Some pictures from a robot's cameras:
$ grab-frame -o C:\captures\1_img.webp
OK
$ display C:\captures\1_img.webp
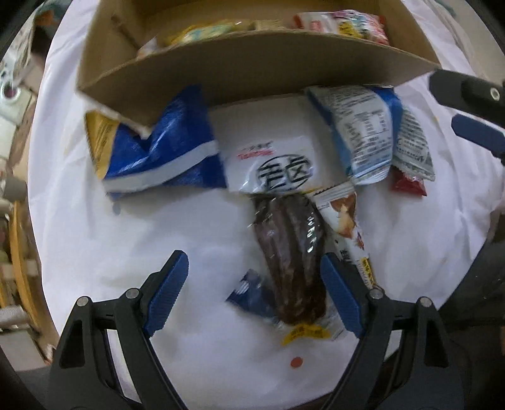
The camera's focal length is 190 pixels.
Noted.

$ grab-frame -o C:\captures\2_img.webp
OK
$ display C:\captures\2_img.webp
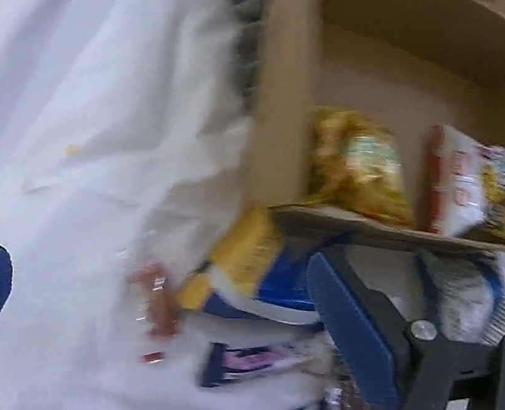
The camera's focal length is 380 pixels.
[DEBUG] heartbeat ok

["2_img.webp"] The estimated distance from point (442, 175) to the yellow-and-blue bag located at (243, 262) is 20.7 cm.
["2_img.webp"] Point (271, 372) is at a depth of 22.7 cm.
